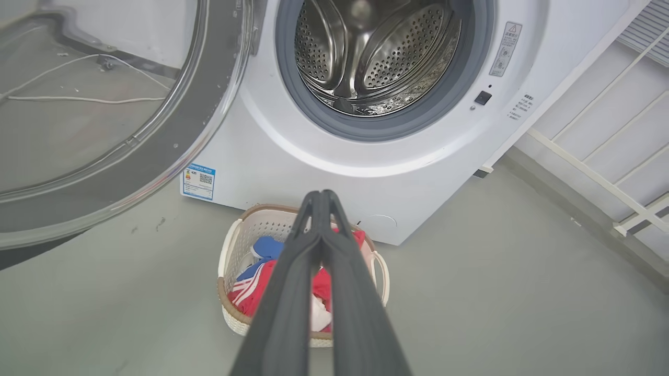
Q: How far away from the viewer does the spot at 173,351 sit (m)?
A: 0.435
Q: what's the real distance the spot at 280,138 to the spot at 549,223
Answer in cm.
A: 143.2
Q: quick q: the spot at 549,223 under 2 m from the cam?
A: yes
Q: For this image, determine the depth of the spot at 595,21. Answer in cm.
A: 35.4
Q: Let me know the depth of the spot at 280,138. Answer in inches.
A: 20.4
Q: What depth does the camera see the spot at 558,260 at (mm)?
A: 1049
